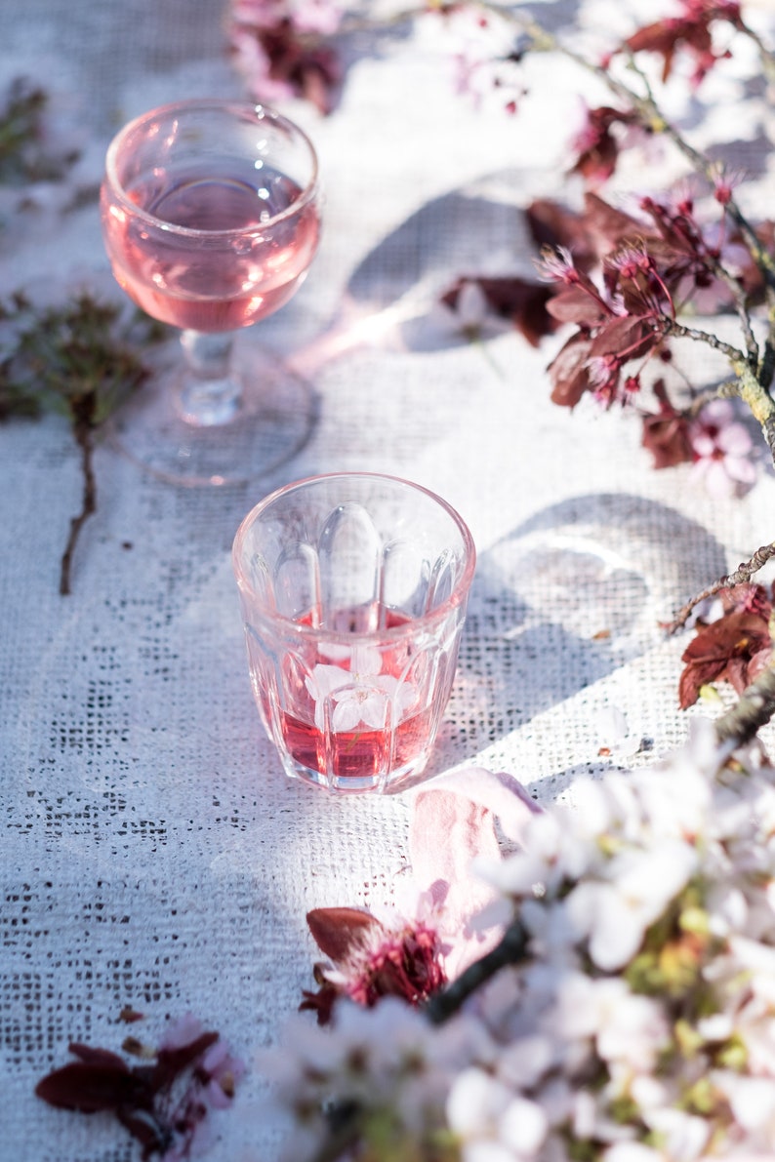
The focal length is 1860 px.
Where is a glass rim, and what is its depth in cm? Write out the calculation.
Location: (366, 634)
Edge pixels: (231, 555), (473, 570)
Size in pixels = sqrt((473 - 231)**2 + (570 - 555)**2) = 242 px
Actual size ~ 6.3 cm
Distance = focal length * actual size / size in pixels = 1860 * 6.3 / 242 = 48.4 cm
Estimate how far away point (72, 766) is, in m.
0.52
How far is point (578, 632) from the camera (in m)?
0.56
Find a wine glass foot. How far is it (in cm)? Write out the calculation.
Location: (219, 444)
Edge pixels: (116, 446), (316, 407)
Size in pixels = sqrt((316 - 116)**2 + (446 - 407)**2) = 204 px
Actual size ~ 6.8 cm
Distance = focal length * actual size / size in pixels = 1860 * 6.8 / 204 = 62.0 cm
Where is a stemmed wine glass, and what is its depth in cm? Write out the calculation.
Location: (212, 280)
Edge pixels: (208, 99), (219, 482)
Size in pixels = sqrt((219 - 208)**2 + (482 - 99)**2) = 383 px
Actual size ~ 12.3 cm
Distance = focal length * actual size / size in pixels = 1860 * 12.3 / 383 = 59.7 cm
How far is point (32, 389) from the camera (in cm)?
62.3
